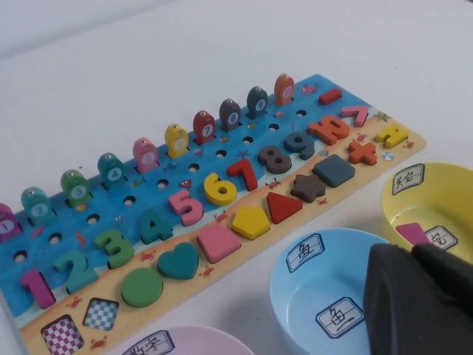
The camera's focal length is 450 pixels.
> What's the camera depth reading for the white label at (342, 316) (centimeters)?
From where the picture was taken, the white label at (342, 316) is about 36.1 cm away.
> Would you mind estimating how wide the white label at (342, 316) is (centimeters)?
The true width of the white label at (342, 316) is 2.3 cm.
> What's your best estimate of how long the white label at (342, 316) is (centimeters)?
The real-world length of the white label at (342, 316) comes to approximately 3.5 cm.
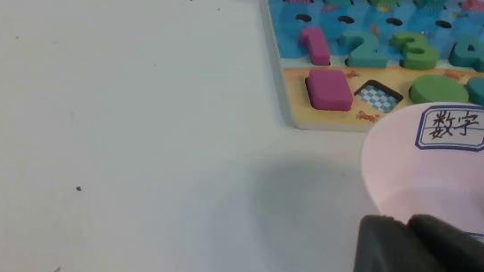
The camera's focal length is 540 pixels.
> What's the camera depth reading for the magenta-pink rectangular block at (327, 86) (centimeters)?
From where the picture was taken, the magenta-pink rectangular block at (327, 86) is about 34.5 cm away.
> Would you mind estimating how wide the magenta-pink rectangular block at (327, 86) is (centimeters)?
The true width of the magenta-pink rectangular block at (327, 86) is 2.6 cm.
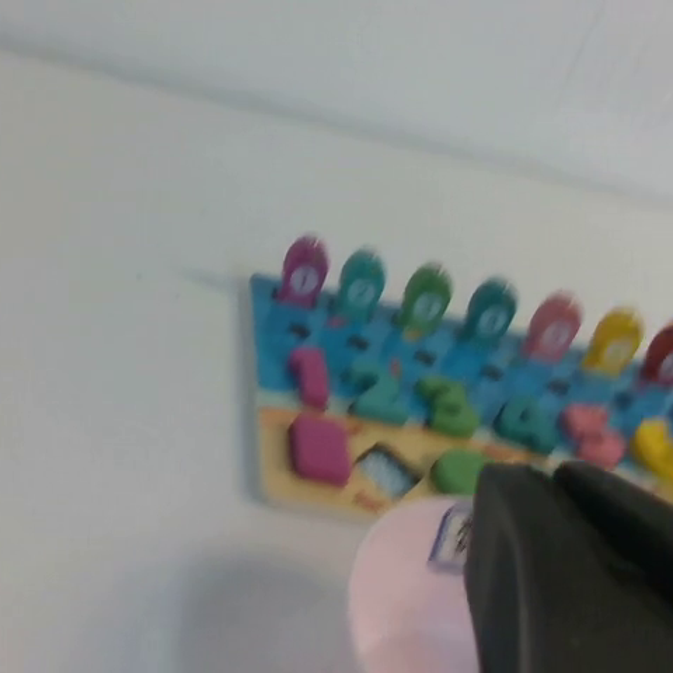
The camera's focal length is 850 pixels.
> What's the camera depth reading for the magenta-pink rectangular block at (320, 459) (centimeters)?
From where the picture was taken, the magenta-pink rectangular block at (320, 459) is about 35.6 cm away.
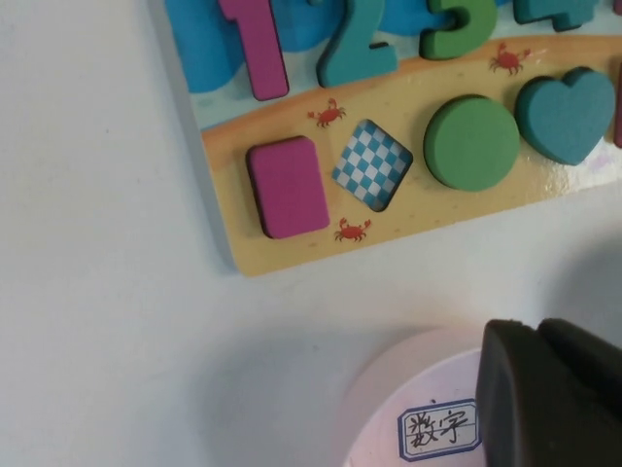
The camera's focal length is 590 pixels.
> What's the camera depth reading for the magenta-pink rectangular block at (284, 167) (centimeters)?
From where the picture was taken, the magenta-pink rectangular block at (284, 167) is about 20.7 cm away.
